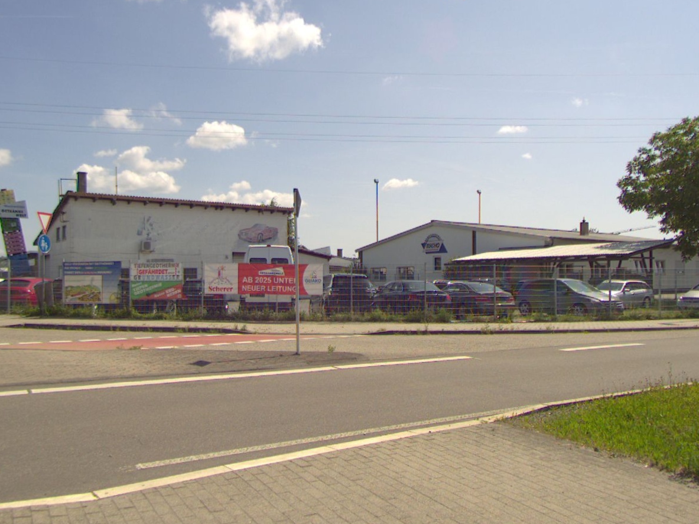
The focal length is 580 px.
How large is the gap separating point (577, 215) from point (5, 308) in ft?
154

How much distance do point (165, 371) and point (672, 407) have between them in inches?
252

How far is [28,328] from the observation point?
14.7 metres

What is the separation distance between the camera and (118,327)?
1585 centimetres

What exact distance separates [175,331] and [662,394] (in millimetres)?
11440

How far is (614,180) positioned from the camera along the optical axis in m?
39.6

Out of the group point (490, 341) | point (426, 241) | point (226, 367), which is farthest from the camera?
point (426, 241)

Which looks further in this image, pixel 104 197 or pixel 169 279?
pixel 104 197

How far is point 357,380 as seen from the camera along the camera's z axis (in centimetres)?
802

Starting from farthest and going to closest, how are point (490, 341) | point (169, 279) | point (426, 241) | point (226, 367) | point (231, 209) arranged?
1. point (426, 241)
2. point (231, 209)
3. point (169, 279)
4. point (490, 341)
5. point (226, 367)

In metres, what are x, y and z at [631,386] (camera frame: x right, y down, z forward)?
(3.36, 1.44, 7.26)

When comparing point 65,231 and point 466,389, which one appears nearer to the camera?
point 466,389

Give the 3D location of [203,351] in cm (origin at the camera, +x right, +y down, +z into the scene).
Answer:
(-263, 154, 1022)

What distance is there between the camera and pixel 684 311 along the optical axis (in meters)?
23.9

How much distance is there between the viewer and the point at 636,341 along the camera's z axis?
14060 mm

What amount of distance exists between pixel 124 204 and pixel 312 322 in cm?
1908

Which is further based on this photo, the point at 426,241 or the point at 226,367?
the point at 426,241

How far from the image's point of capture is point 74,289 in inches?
762

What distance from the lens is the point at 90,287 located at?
1933 centimetres

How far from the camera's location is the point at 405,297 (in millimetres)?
20036

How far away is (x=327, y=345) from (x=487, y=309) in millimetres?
11074

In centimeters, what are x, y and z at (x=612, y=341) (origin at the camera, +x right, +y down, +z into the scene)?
(598, 176, 1386)

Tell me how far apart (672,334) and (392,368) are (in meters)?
10.3
